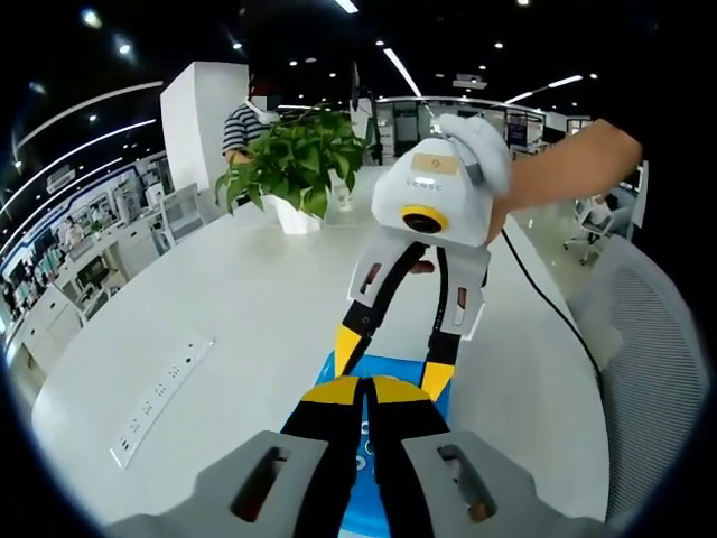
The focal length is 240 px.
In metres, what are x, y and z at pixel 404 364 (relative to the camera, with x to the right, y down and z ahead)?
(0.041, 0.092, 0.213)

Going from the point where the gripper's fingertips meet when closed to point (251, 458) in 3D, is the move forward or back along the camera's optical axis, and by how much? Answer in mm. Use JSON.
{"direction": "back", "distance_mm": 74}

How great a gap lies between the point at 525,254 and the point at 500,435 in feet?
1.363

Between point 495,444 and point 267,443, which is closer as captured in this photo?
point 267,443

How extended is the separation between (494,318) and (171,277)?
0.768m

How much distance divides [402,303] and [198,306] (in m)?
0.397

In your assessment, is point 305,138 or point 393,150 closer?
point 305,138

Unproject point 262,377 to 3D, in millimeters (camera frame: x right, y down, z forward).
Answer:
(-129, 138, 262)

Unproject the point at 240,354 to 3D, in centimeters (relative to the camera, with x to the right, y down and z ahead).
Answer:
(-17.7, 12.4, 29.4)

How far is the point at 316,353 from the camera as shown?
0.967ft

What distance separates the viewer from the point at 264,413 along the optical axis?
21.8cm

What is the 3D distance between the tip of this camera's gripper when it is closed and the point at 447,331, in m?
0.070

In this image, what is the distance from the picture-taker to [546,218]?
8.977 ft

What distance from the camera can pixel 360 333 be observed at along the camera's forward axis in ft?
0.579

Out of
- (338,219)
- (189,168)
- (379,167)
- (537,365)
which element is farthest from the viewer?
(189,168)

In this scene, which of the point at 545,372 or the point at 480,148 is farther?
the point at 545,372

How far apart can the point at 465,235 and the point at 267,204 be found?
1.033 meters

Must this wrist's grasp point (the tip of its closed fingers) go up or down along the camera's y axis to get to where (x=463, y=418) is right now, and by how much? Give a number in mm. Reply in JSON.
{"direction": "down", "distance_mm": 98}

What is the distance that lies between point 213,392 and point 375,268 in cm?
26.9

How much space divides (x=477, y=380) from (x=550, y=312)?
0.637 feet

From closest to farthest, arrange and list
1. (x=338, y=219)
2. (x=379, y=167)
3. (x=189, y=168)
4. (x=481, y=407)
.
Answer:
(x=481, y=407) < (x=338, y=219) < (x=379, y=167) < (x=189, y=168)

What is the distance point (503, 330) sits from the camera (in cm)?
28.9

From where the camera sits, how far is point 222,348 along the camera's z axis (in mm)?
304

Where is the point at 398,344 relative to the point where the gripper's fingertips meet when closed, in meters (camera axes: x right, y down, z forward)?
(0.043, 0.040, 0.182)

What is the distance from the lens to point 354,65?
1.252 meters

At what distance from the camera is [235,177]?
473 mm

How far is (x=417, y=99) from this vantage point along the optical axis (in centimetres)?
474.9
